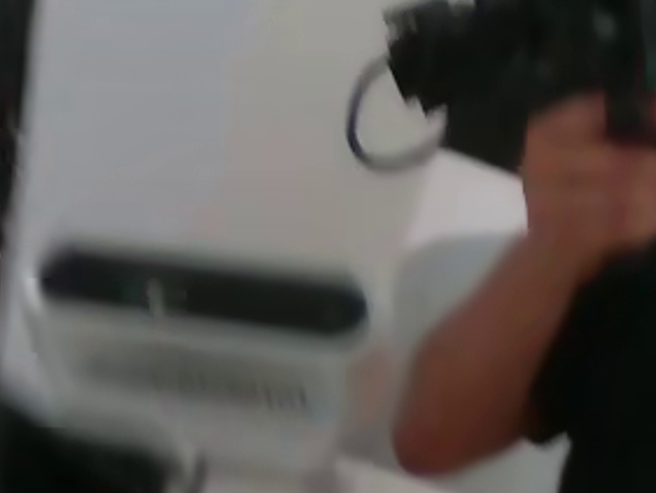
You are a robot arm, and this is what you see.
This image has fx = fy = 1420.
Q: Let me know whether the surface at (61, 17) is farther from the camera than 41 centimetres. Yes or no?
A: yes
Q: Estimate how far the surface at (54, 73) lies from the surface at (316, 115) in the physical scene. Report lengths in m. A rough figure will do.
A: 0.62 metres
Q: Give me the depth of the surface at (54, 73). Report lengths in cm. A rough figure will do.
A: 61 centimetres
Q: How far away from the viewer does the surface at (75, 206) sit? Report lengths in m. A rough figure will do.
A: 0.62 metres
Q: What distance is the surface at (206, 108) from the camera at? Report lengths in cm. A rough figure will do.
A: 64 centimetres
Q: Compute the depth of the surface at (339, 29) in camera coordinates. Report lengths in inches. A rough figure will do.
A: 48 inches
